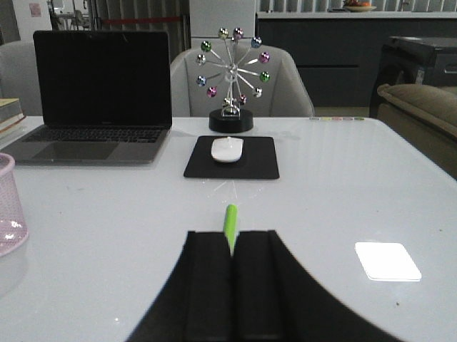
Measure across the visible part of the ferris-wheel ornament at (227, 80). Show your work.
Physical size ≈ 16.6 cm
Endpoints: (196, 80), (269, 80)
Size in pixels = 269 − 196 = 73 px
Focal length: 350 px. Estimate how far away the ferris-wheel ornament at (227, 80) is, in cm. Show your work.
Distance from the camera = focal length × physical size / size in pixels = 350 × 16.6 / 73 = 79.6 cm
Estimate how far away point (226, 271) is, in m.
0.097
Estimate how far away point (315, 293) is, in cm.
8.3
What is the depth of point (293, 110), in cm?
96.4
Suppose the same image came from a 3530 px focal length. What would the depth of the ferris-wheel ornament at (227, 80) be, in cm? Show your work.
Distance from the camera = focal length × physical size / size in pixels = 3530 × 16.6 / 73 = 802.7 cm
